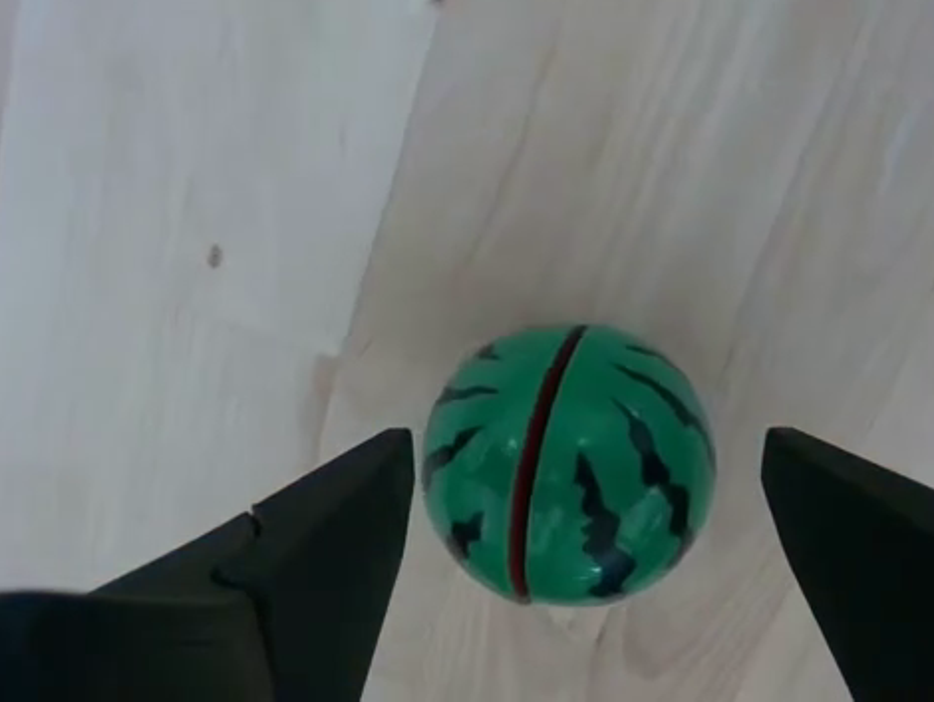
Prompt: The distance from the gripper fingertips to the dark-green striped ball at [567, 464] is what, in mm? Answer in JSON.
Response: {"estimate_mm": 9}

